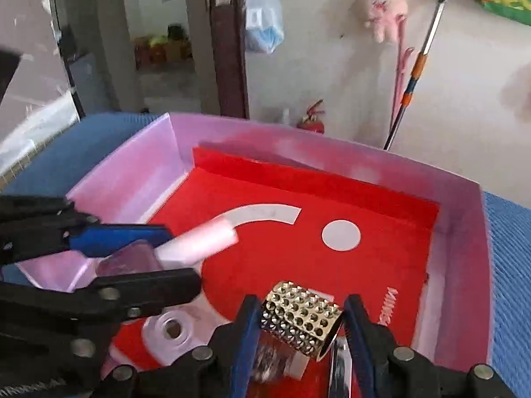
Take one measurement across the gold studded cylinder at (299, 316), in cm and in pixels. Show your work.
Physical size ≈ 2.4 cm
Edge pixels: (285, 343), (314, 291)
Size in the image = √((314 - 285)² + (343 - 291)²) = 60 px
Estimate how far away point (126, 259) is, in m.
0.12
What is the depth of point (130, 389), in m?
0.06
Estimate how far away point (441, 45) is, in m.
0.71
